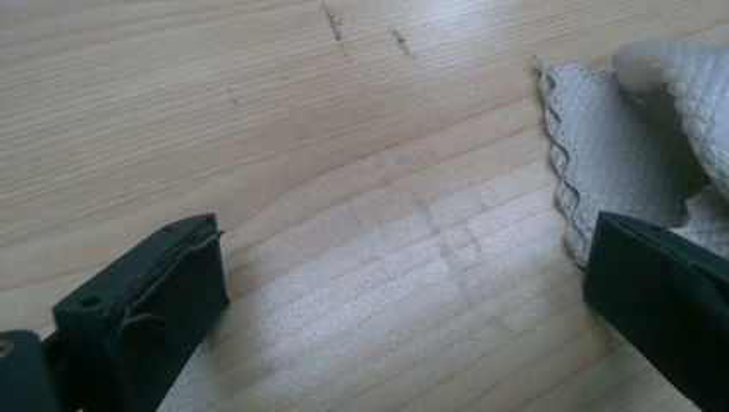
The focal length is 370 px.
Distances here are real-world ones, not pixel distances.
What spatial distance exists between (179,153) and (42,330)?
0.194 feet

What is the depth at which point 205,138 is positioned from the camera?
0.121 m

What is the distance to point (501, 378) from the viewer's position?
0.089 m

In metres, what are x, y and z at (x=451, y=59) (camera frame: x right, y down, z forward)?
(0.031, -0.054, 0.135)

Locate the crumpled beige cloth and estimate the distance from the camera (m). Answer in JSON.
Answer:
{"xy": [638, 139], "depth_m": 0.117}

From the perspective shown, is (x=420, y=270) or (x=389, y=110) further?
(x=389, y=110)

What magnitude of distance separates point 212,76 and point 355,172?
0.065 meters

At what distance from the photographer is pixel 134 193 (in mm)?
112

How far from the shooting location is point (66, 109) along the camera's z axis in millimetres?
127

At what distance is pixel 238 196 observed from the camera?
0.112 metres

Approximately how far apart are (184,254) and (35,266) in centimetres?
6.6

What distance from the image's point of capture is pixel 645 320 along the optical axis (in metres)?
0.070

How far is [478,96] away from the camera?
127 mm

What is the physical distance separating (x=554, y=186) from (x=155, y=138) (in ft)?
0.416

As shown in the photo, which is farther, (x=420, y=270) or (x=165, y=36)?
(x=165, y=36)

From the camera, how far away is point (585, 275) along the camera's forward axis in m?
0.097

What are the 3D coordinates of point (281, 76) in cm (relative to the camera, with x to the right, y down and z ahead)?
(-3.0, -4.6, 13.2)

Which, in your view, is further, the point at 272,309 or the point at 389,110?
the point at 389,110
